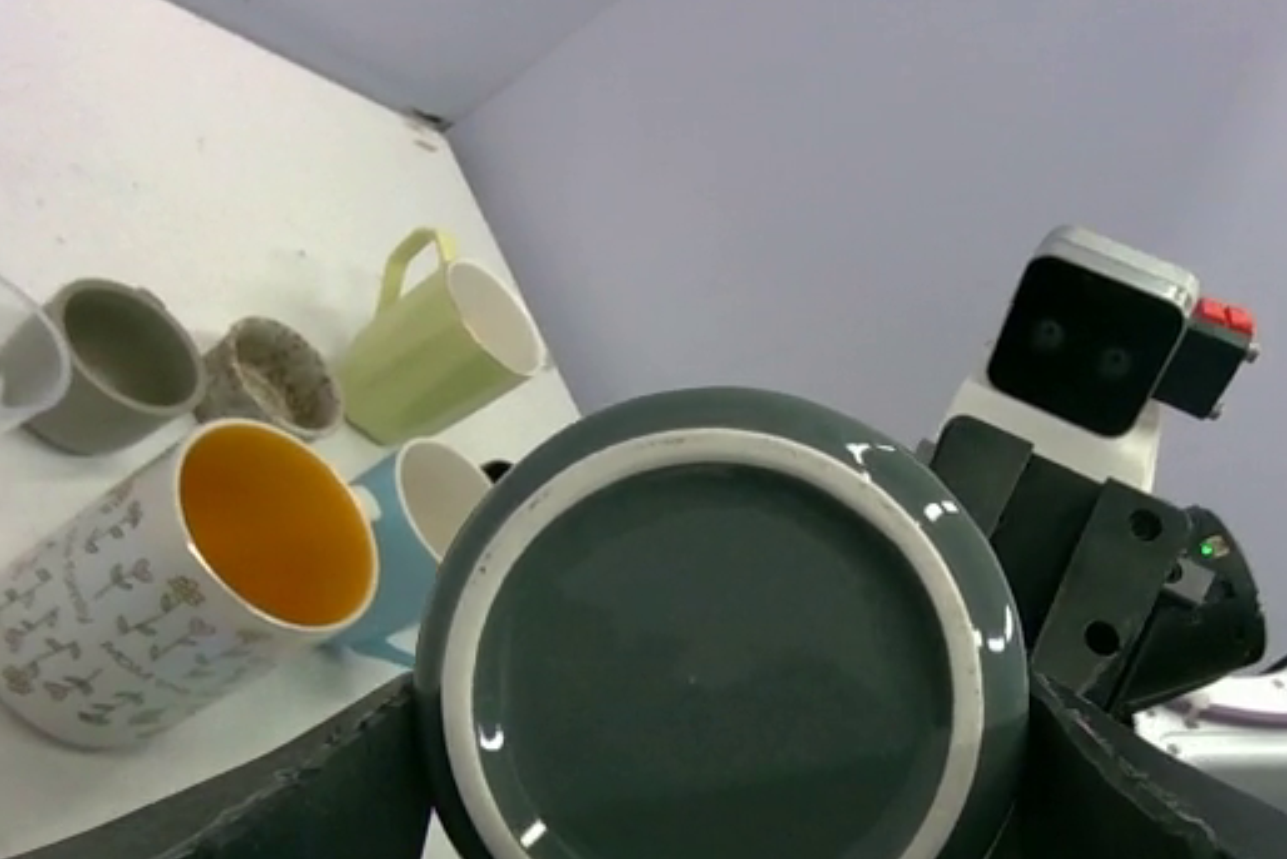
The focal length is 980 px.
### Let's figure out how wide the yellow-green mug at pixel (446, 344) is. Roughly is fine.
13cm

